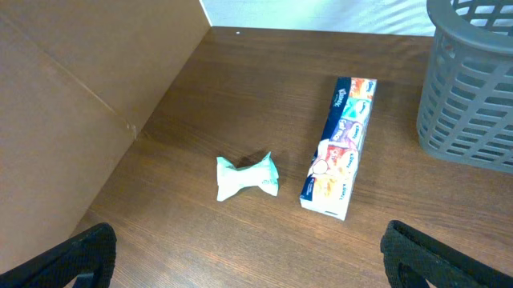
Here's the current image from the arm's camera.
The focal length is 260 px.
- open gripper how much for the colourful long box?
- I'd estimate 2.6 inches.
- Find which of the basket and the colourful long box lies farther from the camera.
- My answer is the colourful long box.
